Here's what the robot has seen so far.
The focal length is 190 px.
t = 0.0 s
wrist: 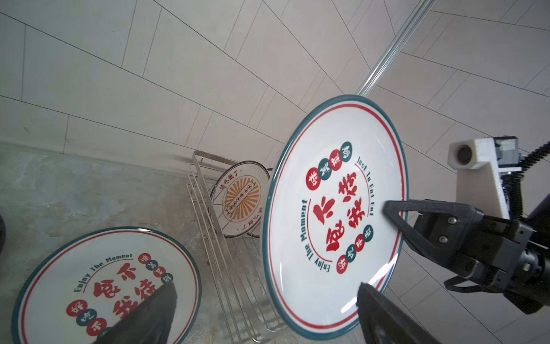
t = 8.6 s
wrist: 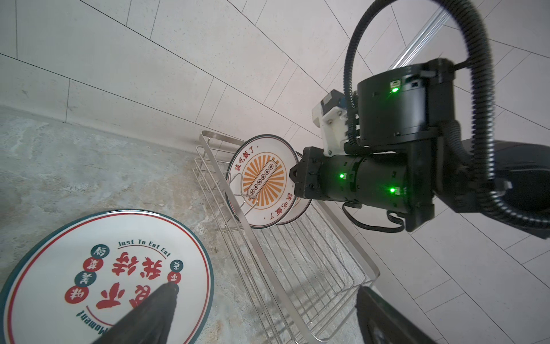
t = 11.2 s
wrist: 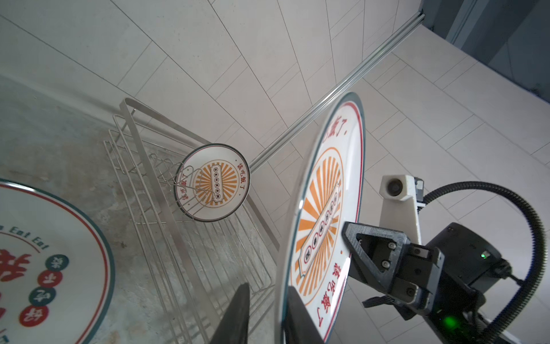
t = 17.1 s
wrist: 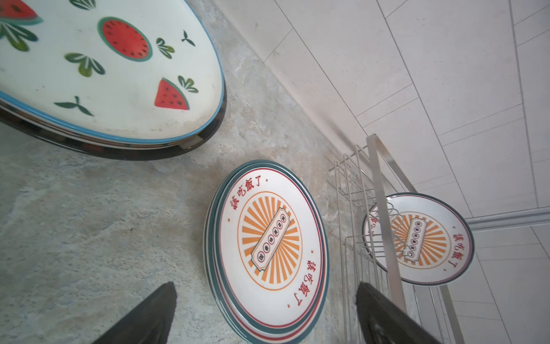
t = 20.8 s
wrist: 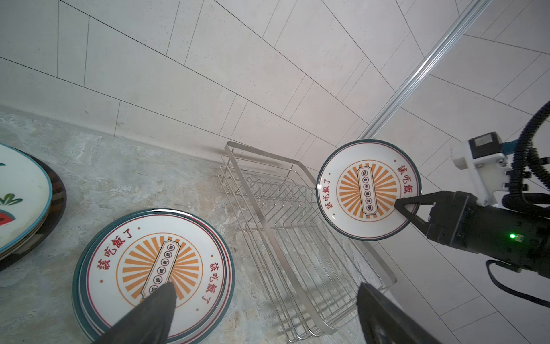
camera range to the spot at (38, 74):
13.9 inches.
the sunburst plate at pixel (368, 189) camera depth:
14.5 inches.
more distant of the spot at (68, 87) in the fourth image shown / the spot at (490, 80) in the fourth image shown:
The spot at (490, 80) in the fourth image shown.
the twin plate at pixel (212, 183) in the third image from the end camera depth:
17.8 inches.
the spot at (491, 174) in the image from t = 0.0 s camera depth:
8.0 inches.
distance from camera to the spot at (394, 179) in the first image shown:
8.9 inches.
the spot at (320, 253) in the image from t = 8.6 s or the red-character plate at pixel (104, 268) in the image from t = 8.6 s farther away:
The spot at (320, 253) in the image from t = 8.6 s.
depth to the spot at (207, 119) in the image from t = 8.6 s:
20.6 inches.
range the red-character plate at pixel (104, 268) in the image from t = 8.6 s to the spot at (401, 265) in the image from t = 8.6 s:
30.4 inches.
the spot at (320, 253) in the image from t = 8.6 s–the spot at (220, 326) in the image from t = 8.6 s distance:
14.1 inches.
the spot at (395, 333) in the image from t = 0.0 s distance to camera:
2.7 inches.
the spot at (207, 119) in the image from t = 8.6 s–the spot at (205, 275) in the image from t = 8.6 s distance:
15.0 inches.
